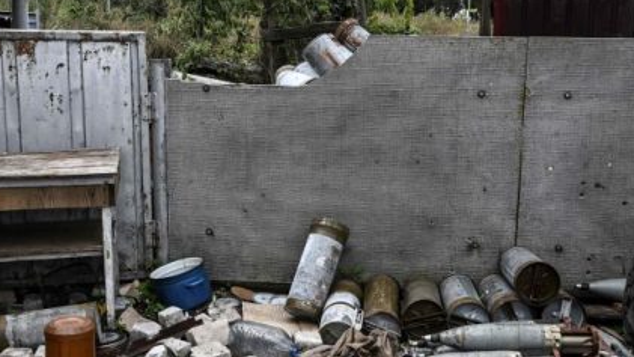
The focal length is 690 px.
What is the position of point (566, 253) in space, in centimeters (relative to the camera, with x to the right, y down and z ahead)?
(196, 59, 538)

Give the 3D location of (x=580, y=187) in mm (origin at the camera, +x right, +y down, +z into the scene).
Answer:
(2038, 67, 5273)

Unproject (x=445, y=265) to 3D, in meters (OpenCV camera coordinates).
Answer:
(1.02, 0.69, 5.48)

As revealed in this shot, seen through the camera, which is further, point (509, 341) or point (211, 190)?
point (211, 190)

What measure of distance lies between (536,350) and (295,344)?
156cm

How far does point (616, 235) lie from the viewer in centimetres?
533

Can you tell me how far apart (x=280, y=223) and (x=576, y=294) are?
237cm

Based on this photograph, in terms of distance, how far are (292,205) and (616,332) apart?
8.48 ft

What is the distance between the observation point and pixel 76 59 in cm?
529

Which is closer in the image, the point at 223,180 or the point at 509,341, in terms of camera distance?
the point at 509,341

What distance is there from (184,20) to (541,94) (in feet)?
23.4

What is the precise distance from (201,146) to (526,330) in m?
2.78

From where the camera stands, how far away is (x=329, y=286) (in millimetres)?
5148

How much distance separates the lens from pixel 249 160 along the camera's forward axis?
5453 millimetres

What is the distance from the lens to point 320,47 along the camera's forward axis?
244 inches

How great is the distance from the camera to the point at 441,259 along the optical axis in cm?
547

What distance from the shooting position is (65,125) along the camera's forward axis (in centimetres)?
538

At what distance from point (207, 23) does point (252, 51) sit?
784 mm

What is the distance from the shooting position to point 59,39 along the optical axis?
5.23m

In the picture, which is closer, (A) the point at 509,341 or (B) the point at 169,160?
(A) the point at 509,341

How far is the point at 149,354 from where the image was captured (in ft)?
14.1
